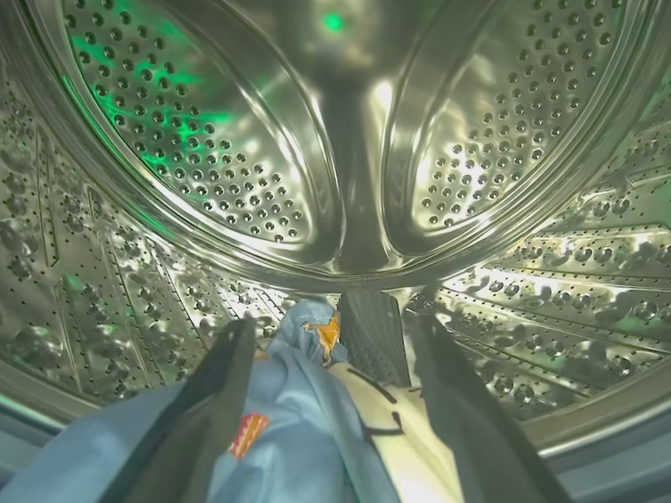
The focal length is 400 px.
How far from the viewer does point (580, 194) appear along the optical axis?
1.069ft

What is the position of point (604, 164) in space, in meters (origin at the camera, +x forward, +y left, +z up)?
(0.311, -0.212, 0.069)

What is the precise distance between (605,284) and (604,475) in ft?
0.617

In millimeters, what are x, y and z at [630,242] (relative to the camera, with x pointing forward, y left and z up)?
(284, -214, 6)

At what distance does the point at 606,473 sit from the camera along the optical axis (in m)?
0.139

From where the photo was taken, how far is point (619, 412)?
15.1 cm

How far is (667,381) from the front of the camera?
14.4cm

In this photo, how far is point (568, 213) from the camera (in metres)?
0.330

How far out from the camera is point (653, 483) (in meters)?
0.128

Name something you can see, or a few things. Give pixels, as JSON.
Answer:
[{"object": "drum", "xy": [190, 135]}]

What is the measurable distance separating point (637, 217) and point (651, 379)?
0.593 feet

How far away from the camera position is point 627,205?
0.293m

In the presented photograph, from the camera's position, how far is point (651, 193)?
27.8 cm
